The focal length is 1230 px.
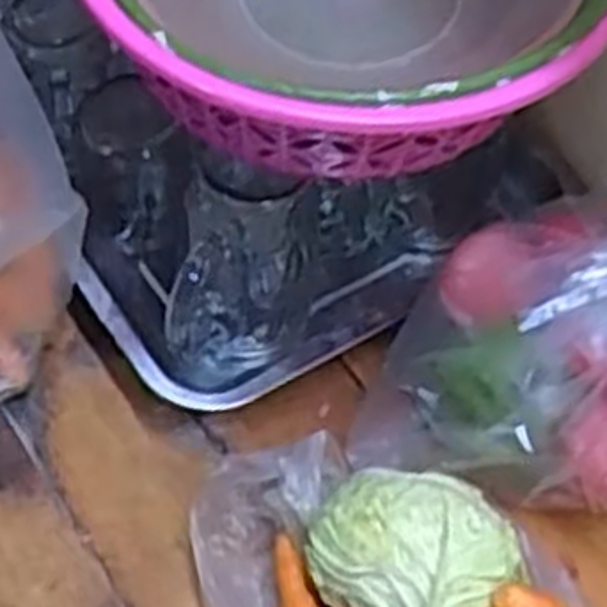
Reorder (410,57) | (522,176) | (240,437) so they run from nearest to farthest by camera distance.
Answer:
(410,57), (240,437), (522,176)

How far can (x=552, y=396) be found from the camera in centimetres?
57.3

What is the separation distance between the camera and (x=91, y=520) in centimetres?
61.3

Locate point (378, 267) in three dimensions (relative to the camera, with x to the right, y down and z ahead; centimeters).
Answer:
(4.3, -2.1, 71.3)

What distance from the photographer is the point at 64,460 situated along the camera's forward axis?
636 millimetres

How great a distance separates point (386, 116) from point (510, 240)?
12.4 centimetres

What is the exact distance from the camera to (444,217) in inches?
28.35

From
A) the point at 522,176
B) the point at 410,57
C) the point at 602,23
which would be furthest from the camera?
the point at 522,176

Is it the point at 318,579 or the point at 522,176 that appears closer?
the point at 318,579

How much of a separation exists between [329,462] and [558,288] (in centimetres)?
14.1

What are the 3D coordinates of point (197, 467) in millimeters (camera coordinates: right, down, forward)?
(-53, 82, 617)

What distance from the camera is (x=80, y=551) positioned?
0.60 metres

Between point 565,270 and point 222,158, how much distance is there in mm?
164

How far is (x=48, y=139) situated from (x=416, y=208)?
8.33 inches

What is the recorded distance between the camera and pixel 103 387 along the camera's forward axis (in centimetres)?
66.7

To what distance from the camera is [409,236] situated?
0.71m

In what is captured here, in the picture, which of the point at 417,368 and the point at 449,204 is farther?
the point at 449,204

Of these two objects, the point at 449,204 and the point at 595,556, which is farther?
the point at 449,204

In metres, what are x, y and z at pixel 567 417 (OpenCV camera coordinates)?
(0.114, 0.050, 0.555)

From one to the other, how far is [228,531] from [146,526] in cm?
4.2

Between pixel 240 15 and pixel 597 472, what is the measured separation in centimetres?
27.4

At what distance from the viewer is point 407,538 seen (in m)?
0.55

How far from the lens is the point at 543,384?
1.889 ft
